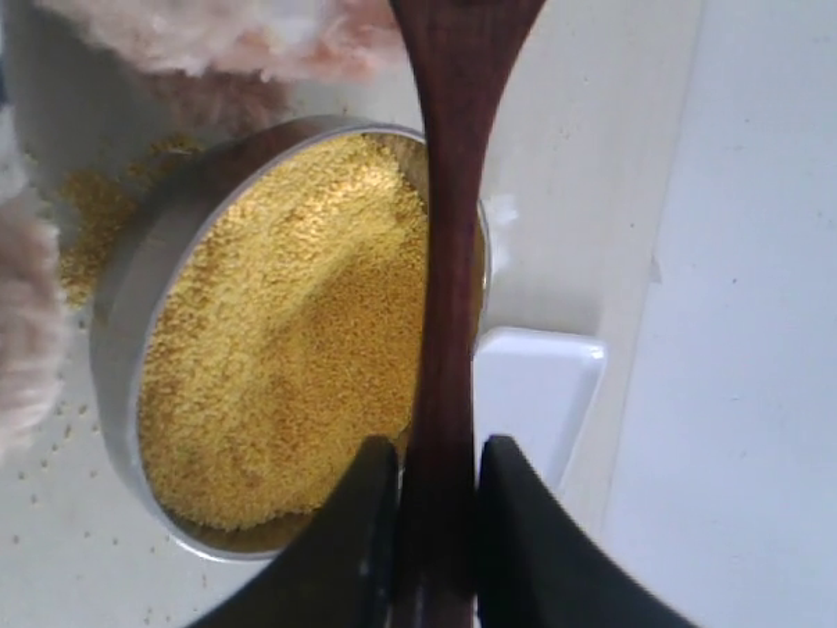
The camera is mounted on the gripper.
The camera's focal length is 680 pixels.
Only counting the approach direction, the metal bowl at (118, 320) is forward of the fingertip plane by 2 inches.
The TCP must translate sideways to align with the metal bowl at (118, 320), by 3 inches to the left.
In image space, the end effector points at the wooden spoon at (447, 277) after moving up.
